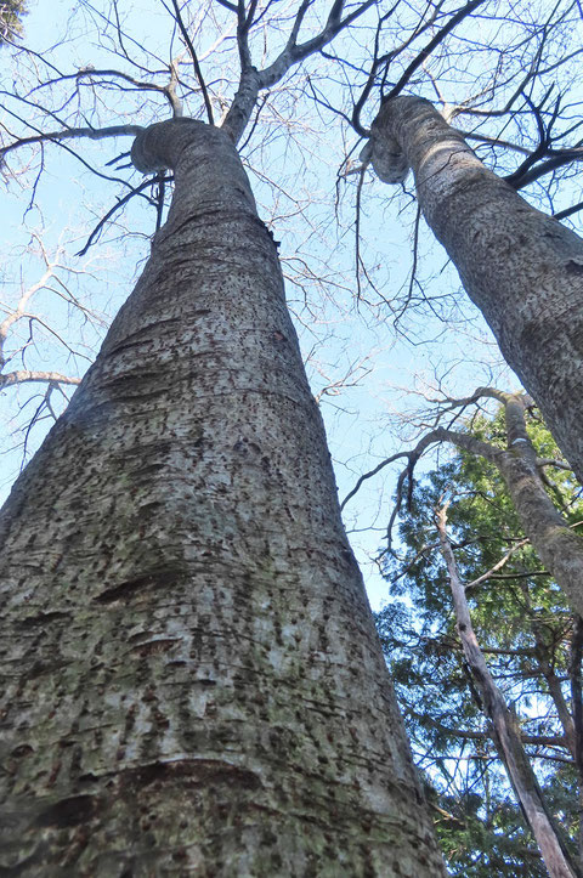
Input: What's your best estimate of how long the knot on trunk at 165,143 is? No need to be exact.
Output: It measures roughly 45 cm.
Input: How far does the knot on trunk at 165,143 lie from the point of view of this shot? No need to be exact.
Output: Maybe 381 cm.
